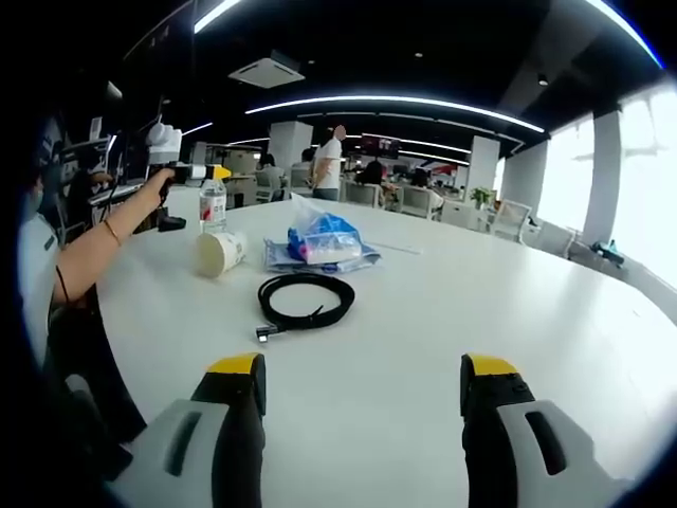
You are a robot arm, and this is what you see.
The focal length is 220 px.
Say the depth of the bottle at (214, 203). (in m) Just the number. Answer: 0.380
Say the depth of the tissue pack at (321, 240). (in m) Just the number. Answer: 0.367
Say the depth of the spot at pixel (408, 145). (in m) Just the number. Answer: 5.387
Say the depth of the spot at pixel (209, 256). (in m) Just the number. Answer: 0.303
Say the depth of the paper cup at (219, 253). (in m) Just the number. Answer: 0.298
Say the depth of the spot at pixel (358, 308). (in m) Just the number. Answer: 0.298
